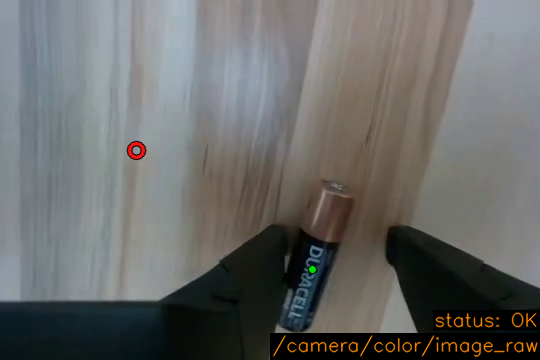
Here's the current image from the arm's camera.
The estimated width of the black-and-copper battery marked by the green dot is 1.2 cm.
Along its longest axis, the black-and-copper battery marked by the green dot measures 4.5 cm.
